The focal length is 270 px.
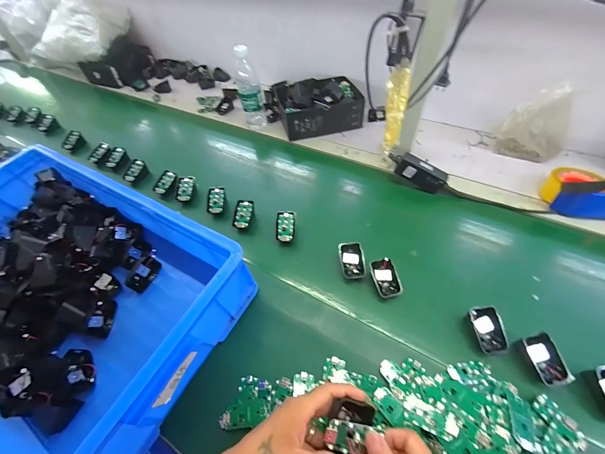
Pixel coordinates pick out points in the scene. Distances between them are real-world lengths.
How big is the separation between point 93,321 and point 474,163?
90.6 centimetres

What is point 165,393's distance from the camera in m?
0.398

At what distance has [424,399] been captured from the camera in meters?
0.387

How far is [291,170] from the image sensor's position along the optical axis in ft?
2.471

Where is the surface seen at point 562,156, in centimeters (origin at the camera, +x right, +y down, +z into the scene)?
(68.1, -18.6, 70.9)

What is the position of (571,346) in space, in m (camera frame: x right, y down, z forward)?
(0.580, 0.259, 0.584)

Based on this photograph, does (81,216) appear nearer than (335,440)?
No

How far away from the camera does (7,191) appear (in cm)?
62.0

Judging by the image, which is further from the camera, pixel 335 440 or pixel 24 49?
pixel 24 49

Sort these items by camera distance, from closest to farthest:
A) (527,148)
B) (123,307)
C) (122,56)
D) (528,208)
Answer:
(123,307) < (528,208) < (527,148) < (122,56)

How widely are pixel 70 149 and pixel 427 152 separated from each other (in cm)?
111.2

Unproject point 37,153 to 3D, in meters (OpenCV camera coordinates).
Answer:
(-0.657, -0.181, 0.670)

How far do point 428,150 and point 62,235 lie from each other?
2.968 feet

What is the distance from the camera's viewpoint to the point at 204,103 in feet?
3.322

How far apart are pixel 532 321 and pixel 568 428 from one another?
0.327m

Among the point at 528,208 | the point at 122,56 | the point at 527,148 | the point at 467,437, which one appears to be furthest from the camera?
the point at 122,56

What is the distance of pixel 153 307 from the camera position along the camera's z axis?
0.532m

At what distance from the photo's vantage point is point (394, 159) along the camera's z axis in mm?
661

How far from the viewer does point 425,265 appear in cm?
73.0

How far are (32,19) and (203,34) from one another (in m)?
0.755

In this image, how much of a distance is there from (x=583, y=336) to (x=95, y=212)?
1117 mm

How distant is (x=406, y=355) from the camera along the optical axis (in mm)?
437

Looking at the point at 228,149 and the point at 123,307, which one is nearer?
the point at 123,307
